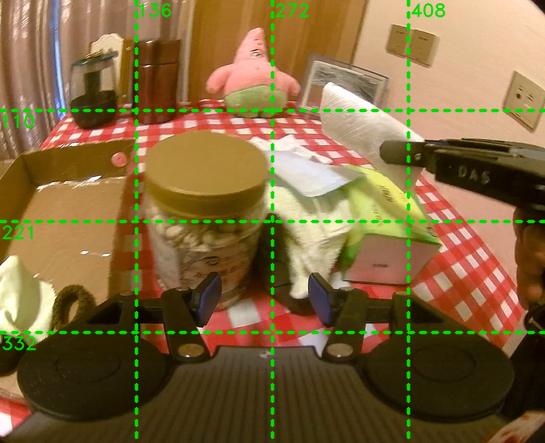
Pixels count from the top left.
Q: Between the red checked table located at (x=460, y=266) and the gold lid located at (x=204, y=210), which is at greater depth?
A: The red checked table, it's more distant.
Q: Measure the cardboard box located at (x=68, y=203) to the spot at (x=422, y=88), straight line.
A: I get 719 mm.
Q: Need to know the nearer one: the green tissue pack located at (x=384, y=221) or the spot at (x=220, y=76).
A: The green tissue pack located at (x=384, y=221) is closer.
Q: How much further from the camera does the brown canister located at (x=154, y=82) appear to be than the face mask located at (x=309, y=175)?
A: The brown canister located at (x=154, y=82) is 189 mm farther back.
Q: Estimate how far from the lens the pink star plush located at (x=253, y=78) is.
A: The camera is 497 mm from the pink star plush located at (x=253, y=78).
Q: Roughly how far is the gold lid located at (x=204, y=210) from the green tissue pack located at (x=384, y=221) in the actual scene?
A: Roughly 166 mm in a straight line.
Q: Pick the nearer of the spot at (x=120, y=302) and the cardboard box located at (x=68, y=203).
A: It's the spot at (x=120, y=302).
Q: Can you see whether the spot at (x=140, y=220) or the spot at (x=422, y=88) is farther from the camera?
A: The spot at (x=422, y=88), I'd say.
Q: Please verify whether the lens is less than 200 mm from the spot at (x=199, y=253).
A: yes
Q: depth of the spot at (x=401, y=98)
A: The spot at (x=401, y=98) sits about 527 mm away.
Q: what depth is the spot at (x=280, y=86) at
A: About 535 mm.
